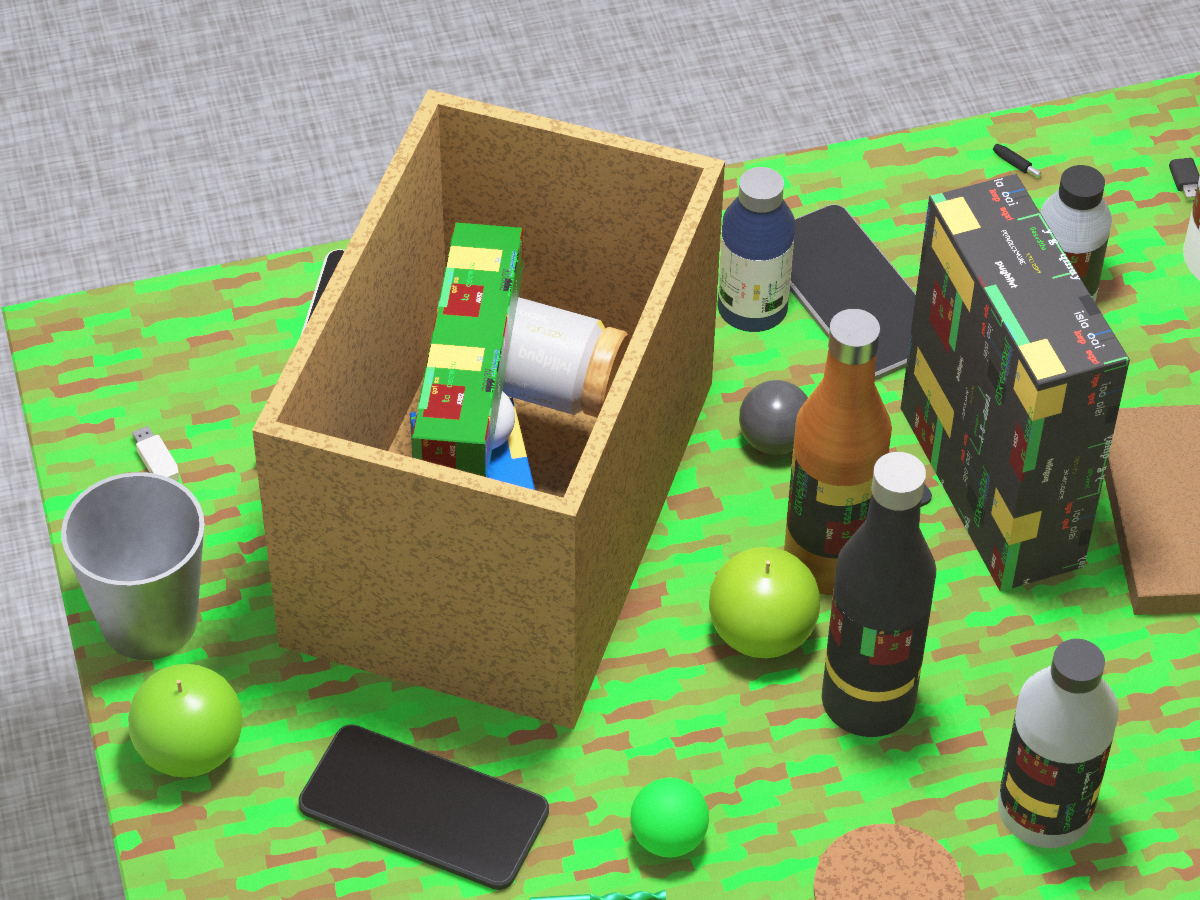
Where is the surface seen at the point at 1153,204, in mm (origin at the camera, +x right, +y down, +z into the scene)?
(401, -178, 2229)

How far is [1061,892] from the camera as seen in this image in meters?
1.868

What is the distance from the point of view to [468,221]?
80.86 inches

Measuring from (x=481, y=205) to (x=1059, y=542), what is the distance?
43.9 cm

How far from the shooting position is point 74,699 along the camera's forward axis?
9.006ft

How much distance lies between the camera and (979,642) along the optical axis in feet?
6.509

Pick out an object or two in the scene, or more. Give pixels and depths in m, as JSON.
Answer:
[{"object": "ball", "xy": [771, 416], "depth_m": 2.043}, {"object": "cup", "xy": [137, 547], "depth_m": 1.980}]

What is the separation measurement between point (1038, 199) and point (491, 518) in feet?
2.036

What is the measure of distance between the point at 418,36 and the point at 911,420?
1330 mm

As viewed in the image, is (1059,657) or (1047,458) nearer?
(1059,657)

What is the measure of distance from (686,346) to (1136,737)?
1.242ft

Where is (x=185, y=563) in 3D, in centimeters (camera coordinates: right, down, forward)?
(-25.5, 7.0, 189.5)

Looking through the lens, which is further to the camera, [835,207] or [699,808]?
[835,207]

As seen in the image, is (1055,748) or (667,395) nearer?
(1055,748)

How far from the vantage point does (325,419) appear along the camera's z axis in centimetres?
190.9

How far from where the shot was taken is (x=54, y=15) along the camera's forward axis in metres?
3.298

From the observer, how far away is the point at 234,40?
327.7 centimetres

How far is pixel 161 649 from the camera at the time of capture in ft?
6.433
